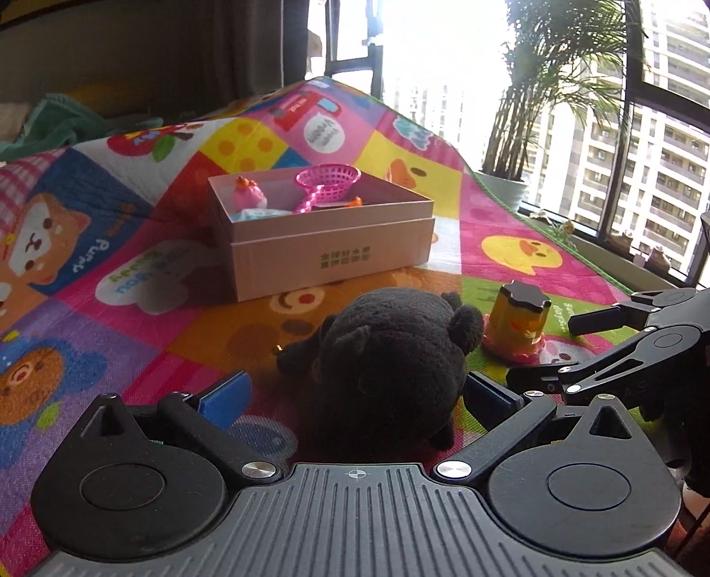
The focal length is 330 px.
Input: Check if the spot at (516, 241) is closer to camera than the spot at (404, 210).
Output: No.
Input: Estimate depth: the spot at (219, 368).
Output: Approximately 0.196 m.
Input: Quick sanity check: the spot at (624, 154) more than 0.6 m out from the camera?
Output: Yes.
